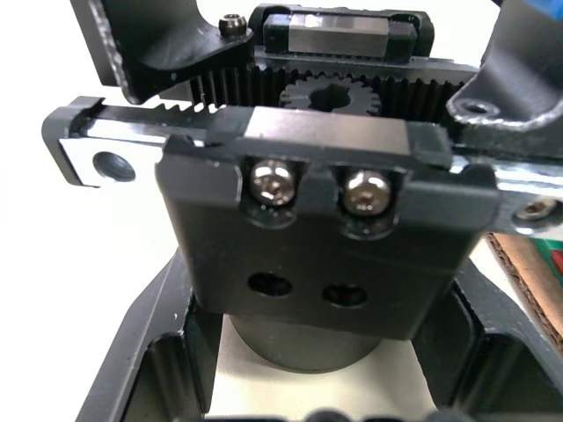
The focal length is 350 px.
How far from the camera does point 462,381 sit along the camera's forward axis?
68 millimetres

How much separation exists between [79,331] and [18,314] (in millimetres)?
20

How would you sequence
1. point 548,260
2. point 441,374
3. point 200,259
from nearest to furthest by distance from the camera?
point 200,259 < point 441,374 < point 548,260

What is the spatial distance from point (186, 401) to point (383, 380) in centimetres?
4.5

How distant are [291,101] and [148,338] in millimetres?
49

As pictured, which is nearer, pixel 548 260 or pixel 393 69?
pixel 393 69

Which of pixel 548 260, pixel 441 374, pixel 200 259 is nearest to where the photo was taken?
pixel 200 259

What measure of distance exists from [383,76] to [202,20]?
1.42 inches

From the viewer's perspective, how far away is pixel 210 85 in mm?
71

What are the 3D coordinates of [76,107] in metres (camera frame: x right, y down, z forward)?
(-0.034, -0.016, 0.057)

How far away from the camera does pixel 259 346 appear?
85 mm

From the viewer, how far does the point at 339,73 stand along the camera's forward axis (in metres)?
0.070

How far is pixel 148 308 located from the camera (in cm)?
6.8

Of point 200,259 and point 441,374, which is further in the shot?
point 441,374

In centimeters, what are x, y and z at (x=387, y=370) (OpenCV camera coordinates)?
(2.6, 4.1, 8.2)

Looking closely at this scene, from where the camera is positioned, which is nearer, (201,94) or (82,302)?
(201,94)

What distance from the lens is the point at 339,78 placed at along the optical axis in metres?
0.070

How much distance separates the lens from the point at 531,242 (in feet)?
0.344

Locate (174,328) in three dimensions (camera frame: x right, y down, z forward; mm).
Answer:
(-19, 23, 62)

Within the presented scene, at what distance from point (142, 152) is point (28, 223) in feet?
0.280

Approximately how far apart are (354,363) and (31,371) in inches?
3.08

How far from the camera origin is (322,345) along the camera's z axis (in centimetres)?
8.4

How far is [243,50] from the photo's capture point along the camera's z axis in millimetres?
68
